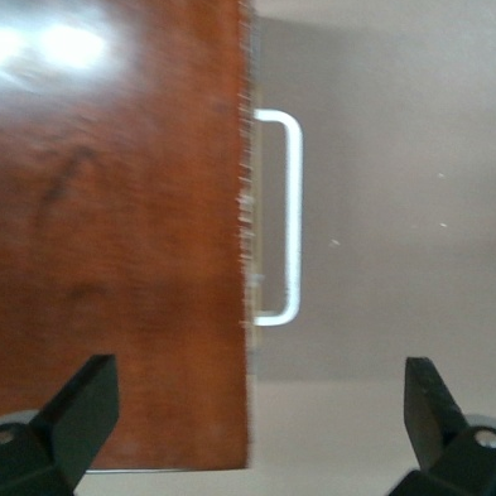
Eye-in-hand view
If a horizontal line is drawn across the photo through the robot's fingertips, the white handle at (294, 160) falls above it.
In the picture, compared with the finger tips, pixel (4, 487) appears lower.
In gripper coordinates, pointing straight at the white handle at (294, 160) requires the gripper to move up.
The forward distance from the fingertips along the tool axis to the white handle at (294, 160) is 363mm.
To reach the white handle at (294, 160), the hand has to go right.
